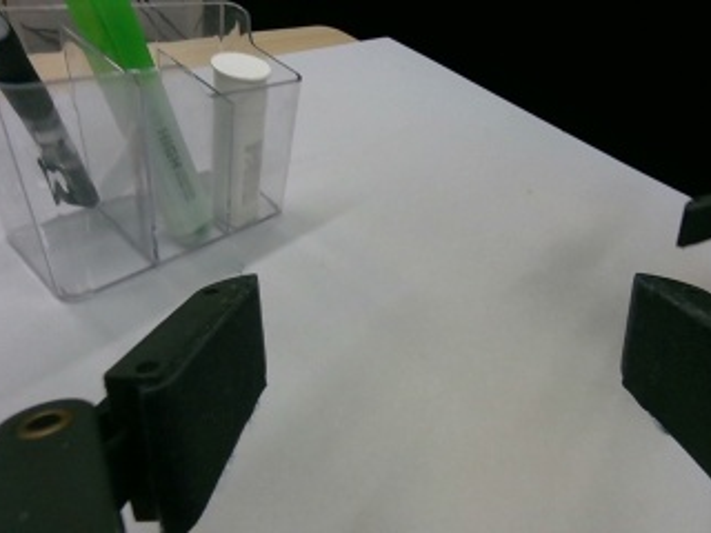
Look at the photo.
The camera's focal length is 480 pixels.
Along its longest axis, how long is the white plastic glue stick tube located at (241,72)? I need it in m. Answer: 0.089 meters
I'd like the distance from the camera to the white plastic glue stick tube located at (241,72). I need it in m. Answer: 0.222 meters
